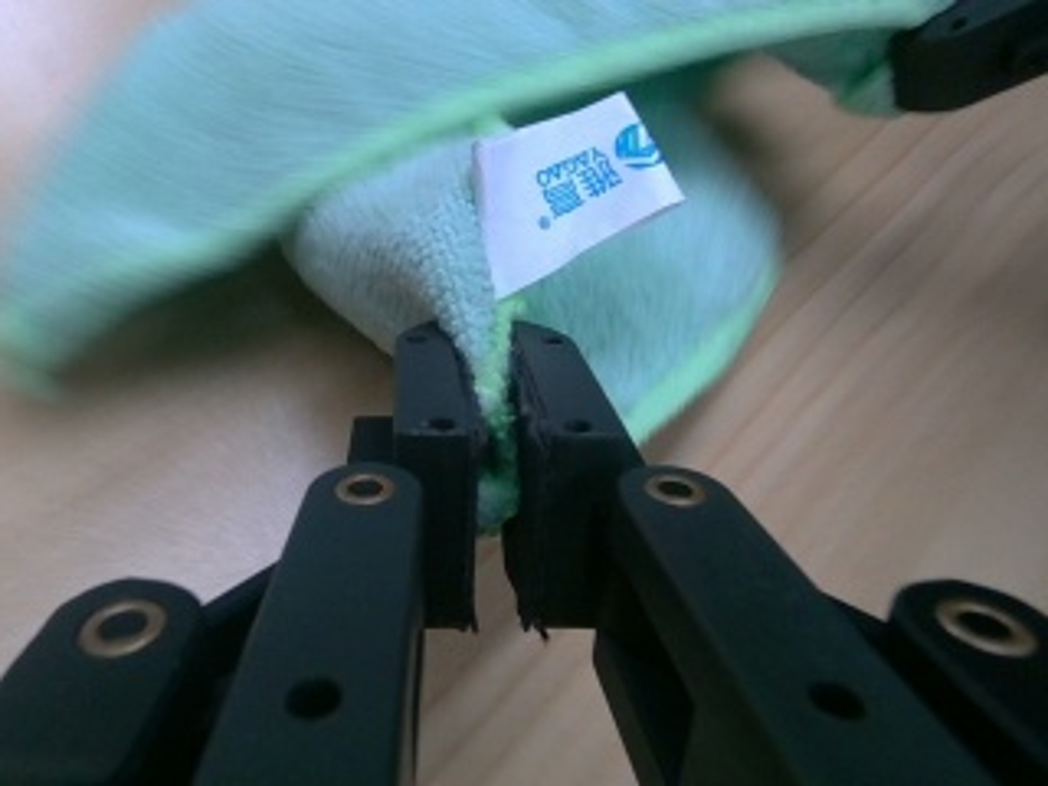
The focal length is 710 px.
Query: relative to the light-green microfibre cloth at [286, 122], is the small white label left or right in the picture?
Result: right
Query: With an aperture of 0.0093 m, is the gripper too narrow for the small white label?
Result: Yes
